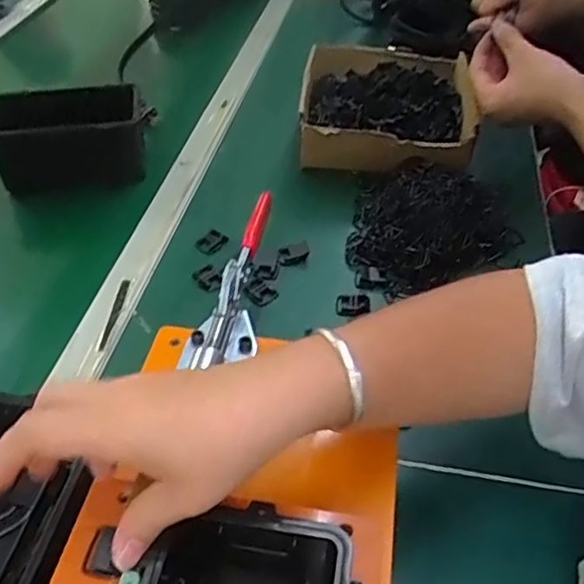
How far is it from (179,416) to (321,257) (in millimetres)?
368

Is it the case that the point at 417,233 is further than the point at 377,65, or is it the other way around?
the point at 377,65

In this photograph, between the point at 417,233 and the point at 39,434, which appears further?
the point at 417,233

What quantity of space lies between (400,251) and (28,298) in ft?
4.401

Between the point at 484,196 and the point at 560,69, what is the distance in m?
0.139

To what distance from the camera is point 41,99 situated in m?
0.696

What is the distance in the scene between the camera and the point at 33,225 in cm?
76.4

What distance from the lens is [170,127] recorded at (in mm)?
1396

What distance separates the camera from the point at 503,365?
1.206 feet

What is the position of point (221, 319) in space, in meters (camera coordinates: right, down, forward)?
(-0.047, 0.019, 0.417)

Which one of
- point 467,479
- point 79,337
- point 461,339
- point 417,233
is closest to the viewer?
point 461,339

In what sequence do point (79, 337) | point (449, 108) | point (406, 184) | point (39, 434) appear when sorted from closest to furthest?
point (39, 434) < point (79, 337) < point (406, 184) < point (449, 108)

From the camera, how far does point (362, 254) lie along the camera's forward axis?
626mm

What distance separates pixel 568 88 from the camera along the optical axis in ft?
1.960

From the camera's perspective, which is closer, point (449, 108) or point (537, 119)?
point (537, 119)

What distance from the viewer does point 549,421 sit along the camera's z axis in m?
0.385

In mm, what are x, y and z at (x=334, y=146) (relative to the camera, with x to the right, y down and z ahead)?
(48, -165, 700)

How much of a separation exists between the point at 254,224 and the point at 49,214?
0.391m

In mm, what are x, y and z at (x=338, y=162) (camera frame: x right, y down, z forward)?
(55, -153, 725)

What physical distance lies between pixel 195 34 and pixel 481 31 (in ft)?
2.307

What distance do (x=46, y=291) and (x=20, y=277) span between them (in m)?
0.072

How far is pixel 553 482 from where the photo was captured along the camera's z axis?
0.450 m

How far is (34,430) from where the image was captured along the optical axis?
11.02 inches
